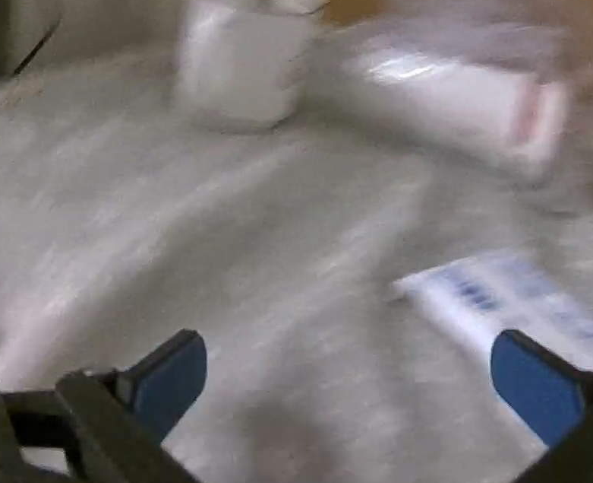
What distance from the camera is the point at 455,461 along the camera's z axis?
16.9 centimetres

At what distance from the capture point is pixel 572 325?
0.722 feet

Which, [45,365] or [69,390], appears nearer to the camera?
[69,390]

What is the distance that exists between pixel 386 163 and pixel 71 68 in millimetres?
233

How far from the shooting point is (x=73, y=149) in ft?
0.938

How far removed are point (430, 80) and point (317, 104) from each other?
3.50 inches

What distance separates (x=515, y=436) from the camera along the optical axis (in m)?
0.182

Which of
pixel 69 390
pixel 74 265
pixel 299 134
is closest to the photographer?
pixel 69 390

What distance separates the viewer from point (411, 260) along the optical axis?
0.261 meters

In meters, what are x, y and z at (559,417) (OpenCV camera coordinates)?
(0.052, 0.037, 0.102)

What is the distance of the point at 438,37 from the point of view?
37.2 cm

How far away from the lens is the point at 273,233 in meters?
0.257

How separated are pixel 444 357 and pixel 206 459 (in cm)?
10.3

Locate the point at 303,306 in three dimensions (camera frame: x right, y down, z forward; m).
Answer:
(0.002, 0.025, 0.215)

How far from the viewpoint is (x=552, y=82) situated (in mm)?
359

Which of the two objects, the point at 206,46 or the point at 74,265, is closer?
the point at 74,265

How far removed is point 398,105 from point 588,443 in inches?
13.25

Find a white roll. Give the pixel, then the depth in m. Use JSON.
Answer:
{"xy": [465, 81], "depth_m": 0.364}

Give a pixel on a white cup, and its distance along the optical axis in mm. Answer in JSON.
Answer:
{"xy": [244, 58], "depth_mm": 331}

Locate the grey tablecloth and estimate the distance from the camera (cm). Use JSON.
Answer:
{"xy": [115, 217], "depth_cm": 24.2}
